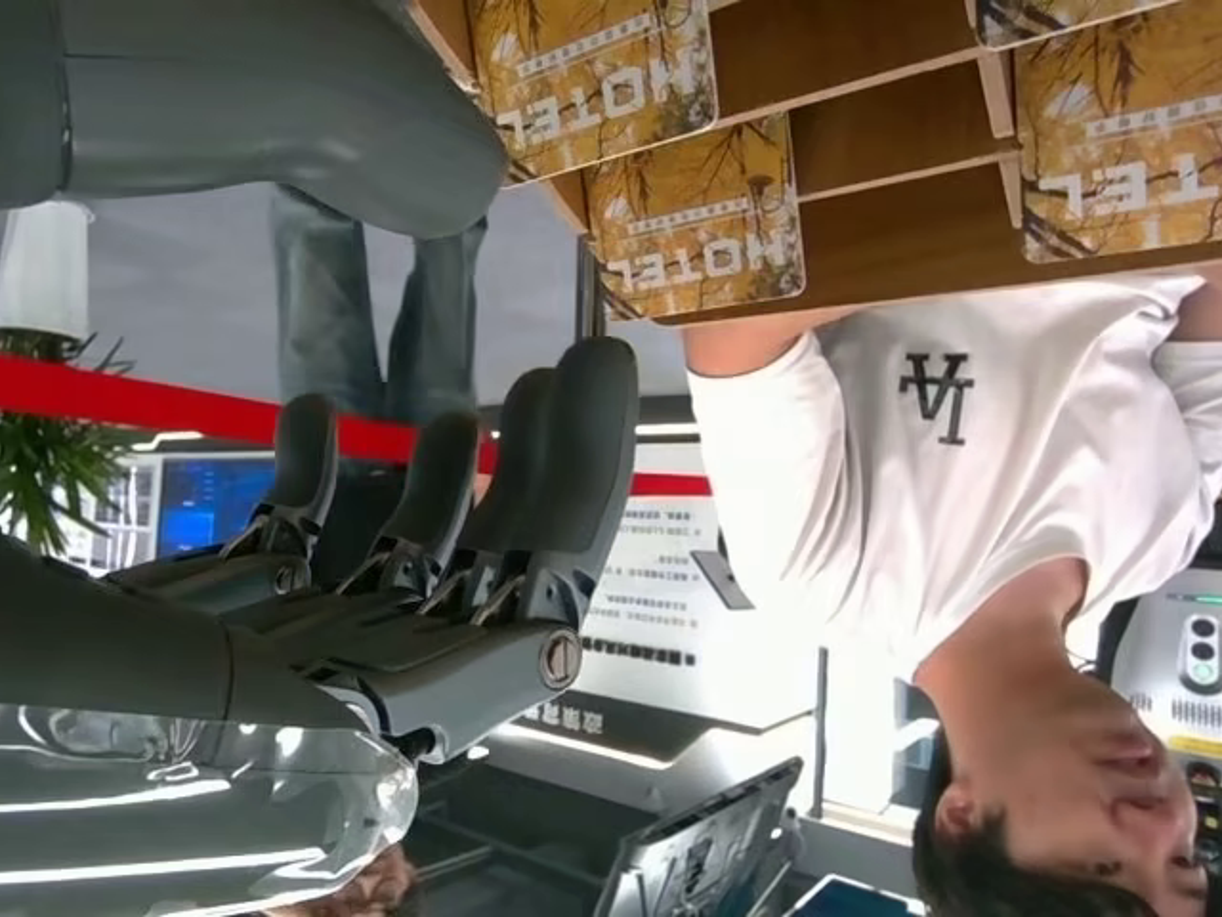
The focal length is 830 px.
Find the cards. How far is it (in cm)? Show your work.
Pixel: (697, 214)
Endpoints: (594, 239), (799, 204)
Size in pixels = √((799 - 594)² + (239 - 204)²) = 208 px
Physical size ≈ 5.1 cm
Depth = focal length · physical size / size in pixels = 830 · 5.1 / 208 = 20.4 cm
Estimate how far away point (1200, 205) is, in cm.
14.3
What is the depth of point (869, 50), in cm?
14.9
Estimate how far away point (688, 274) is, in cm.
20.0
